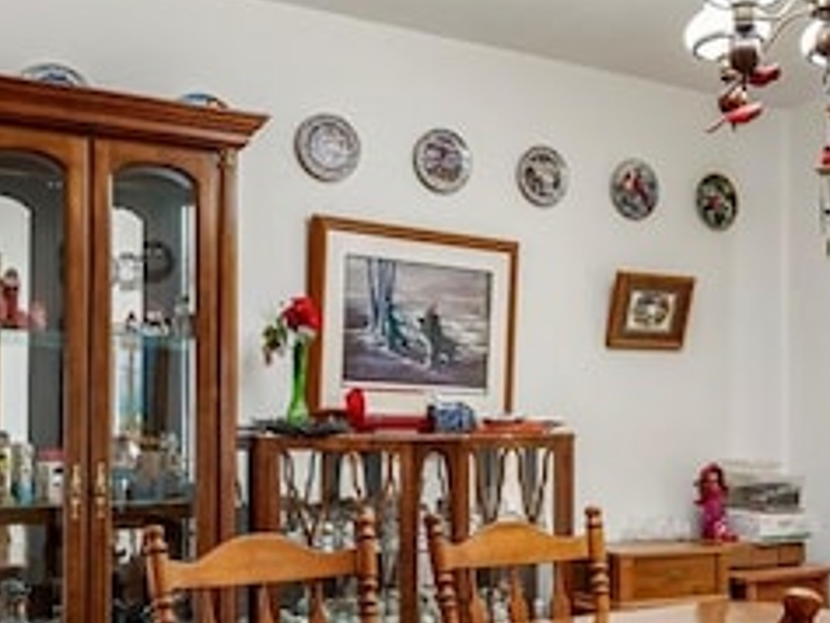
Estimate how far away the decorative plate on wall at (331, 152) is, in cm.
356.6
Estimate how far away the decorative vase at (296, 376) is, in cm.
341.2
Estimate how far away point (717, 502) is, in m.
4.227
